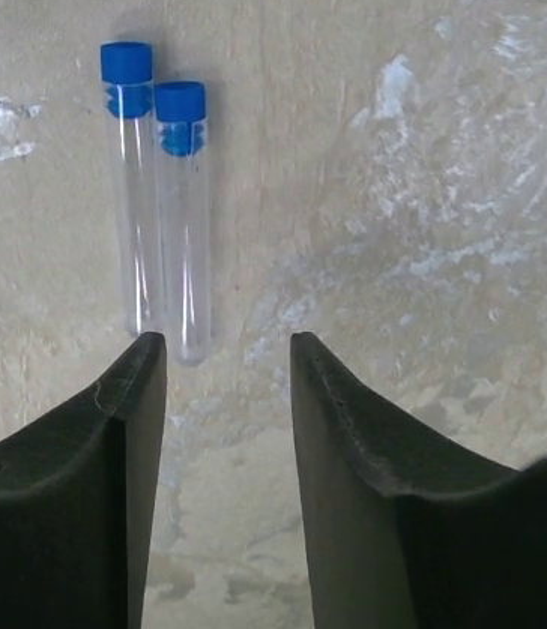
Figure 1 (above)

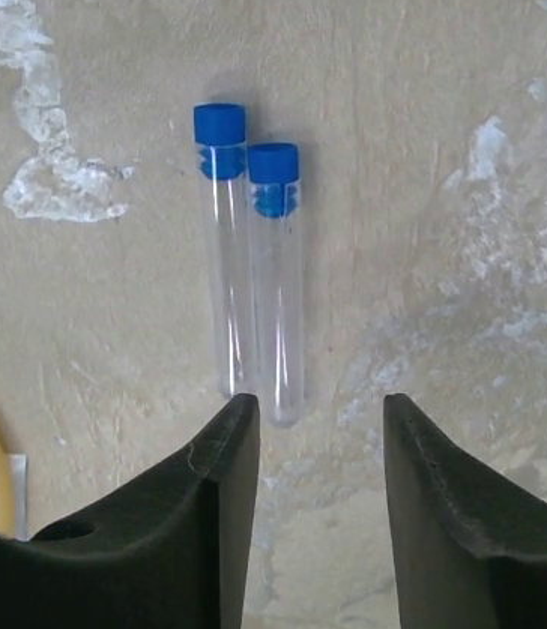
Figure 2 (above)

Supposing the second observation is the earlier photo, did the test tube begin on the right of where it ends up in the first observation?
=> yes
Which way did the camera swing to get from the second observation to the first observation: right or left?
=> right
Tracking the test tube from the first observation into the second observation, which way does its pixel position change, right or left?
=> right
